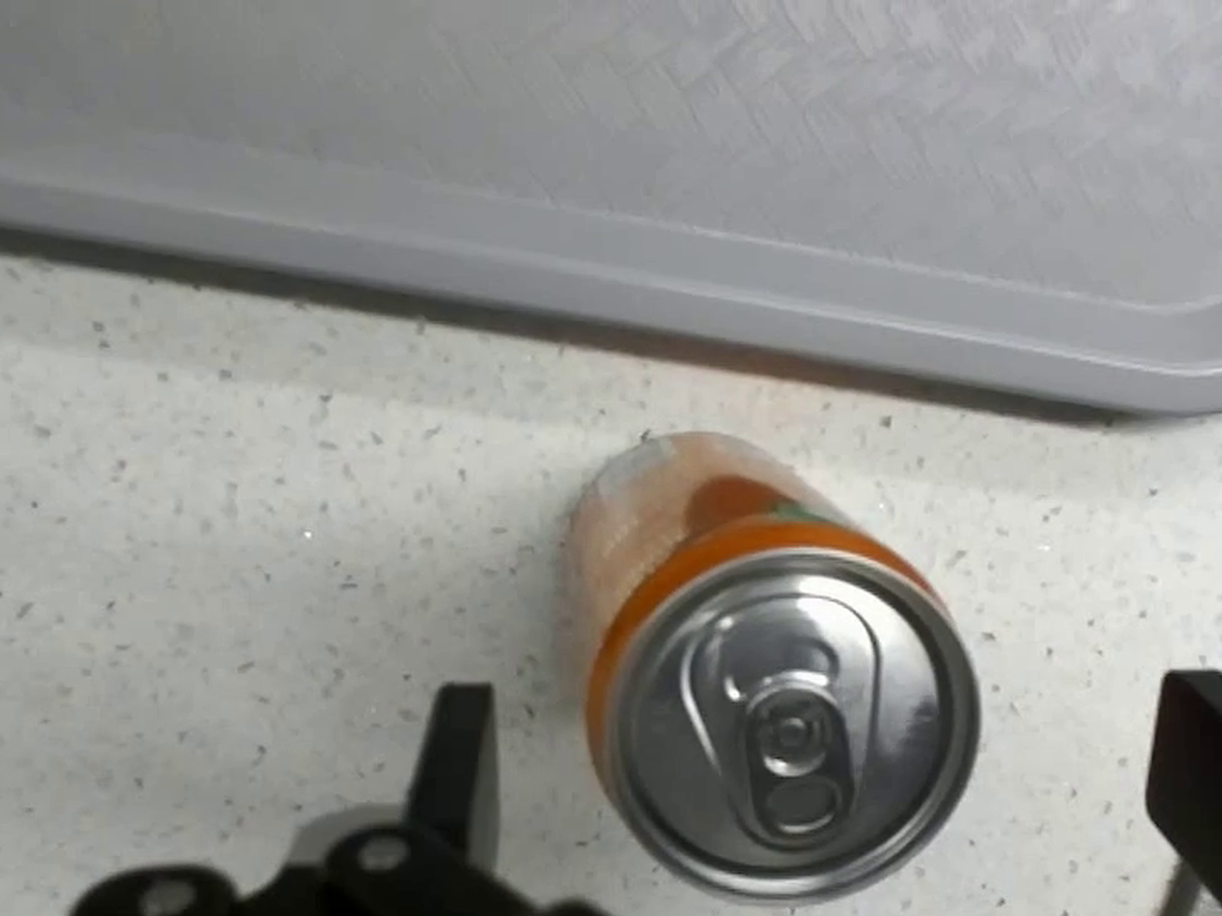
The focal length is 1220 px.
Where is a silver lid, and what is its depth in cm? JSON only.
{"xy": [789, 729], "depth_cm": 17.8}
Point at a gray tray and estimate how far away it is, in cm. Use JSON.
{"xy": [1109, 203], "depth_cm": 25.4}
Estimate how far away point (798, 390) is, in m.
0.26
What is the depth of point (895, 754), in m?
0.18
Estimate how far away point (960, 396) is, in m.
0.27
